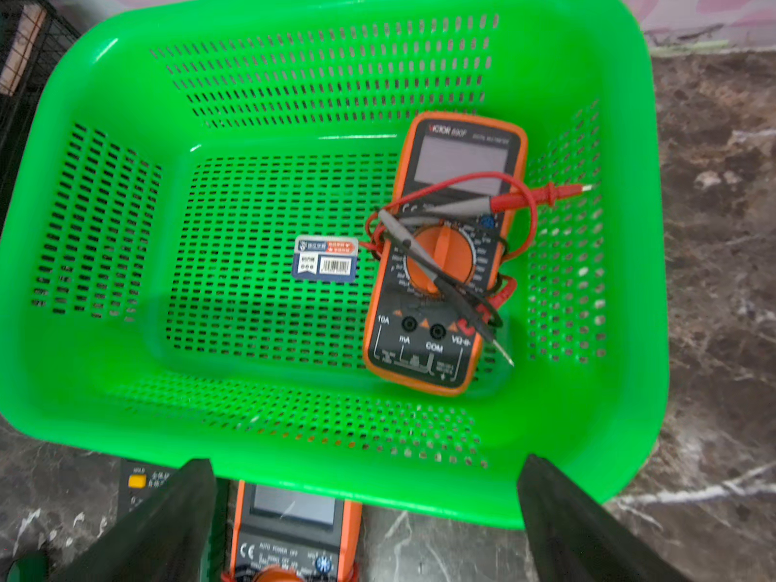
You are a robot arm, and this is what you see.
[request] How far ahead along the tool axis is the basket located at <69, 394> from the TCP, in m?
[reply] About 0.095 meters.
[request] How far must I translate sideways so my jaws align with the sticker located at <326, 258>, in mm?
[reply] Close to 33 millimeters left.
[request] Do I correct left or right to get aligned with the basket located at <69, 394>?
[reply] Looks like left.
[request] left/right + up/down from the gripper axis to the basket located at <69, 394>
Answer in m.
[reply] Shift 0.190 meters left and 0.059 meters down.
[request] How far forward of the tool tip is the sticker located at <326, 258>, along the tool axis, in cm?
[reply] Roughly 18.9 centimeters ahead of the tips.
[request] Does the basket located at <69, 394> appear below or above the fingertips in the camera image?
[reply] In the camera image, the basket located at <69, 394> is above the fingertips.
